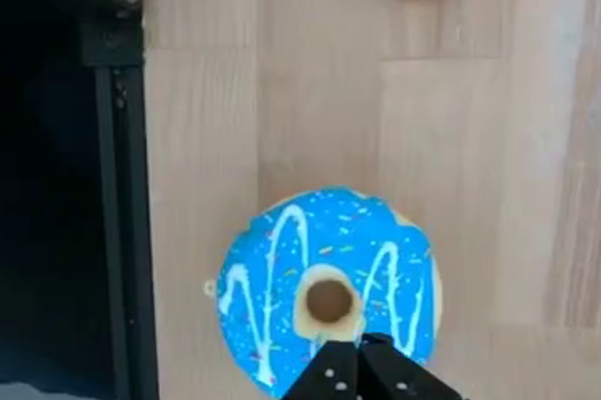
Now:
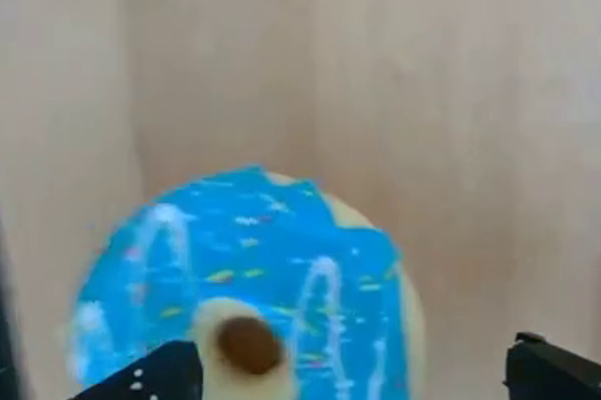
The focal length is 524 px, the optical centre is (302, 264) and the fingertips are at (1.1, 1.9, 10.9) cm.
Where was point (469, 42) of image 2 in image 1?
[476, 121]
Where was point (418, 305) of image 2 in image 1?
[439, 277]
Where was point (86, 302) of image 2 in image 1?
[235, 264]
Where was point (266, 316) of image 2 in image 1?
[349, 277]
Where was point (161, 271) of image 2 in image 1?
[288, 246]
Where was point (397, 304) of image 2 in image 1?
[429, 272]
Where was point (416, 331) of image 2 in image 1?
[438, 292]
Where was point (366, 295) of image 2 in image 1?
[412, 266]
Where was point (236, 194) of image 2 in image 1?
[337, 201]
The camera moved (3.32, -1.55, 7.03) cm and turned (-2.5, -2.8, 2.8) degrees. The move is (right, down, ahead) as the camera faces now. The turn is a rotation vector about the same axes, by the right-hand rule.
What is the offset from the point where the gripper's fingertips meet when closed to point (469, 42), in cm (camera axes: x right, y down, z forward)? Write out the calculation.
Match in image 1: (476, 121)
Lens distortion: small
With the camera's turn undone = (476, 121) rotated by (2.5, 2.8, -2.8) degrees = (499, 84)
Parallax in y = 84 − 42 = 42 px
Pixels from centre = 84 − 264 = -180 px
Depth = (focal length × move down − pixels from centre × move ahead) ÷ parallax = (524 × (-1.55) − (-180) × 7.03) ÷ 42 = (-812.2 − (-1265.4)) ÷ 42 = 453.2 ÷ 42 = 10.8 cm
Right of the camera = (x − centre x) × depth ÷ focal length = (469 − 302) × 10.8 ÷ 524 = 3.4 cm
Down from the camera = (y − centre y) × depth ÷ focal length = (42 − 264) × 10.8 ÷ 524 = -4.6 cm
From the fingertips = (right, down, depth) − fingertips = (3.4, -4.6, 10.8) − (1.1, 1.9, 10.9) = (2.3, -6.5, -0.1) cm
Between the fingers? no
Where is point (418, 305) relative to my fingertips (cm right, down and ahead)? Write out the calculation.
Match in image 1: (439, 277)
Lens distortion: small
With the camera's turn undone = (439, 277) rotated by (2.5, 2.8, -2.8) degrees = (467, 247)
Parallax in y = 247 − 305 = -58 px
Pixels from centre = 247 − 264 = -17 px
Depth = (focal length × move down − pixels from centre × move ahead) ÷ parallax = (524 × (-1.55) − (-17) × 7.03) ÷ (-58) = (-812.2 − (-119.51)) ÷ (-58) = -692.69 ÷ (-58) = 11.9 cm
Right of the camera = (x − centre x) × depth ÷ focal length = (418 − 302) × 11.9 ÷ 524 = 2.6 cm
Down from the camera = (y − centre y) × depth ÷ focal length = (305 − 264) × 11.9 ÷ 524 = 0.9 cm
From the fingertips = (right, down, depth) − fingertips = (2.6, 0.9, 11.9) − (1.1, 1.9, 10.9) = (1.5, -1.0, 1.0) cm
Between the fingers? maybe
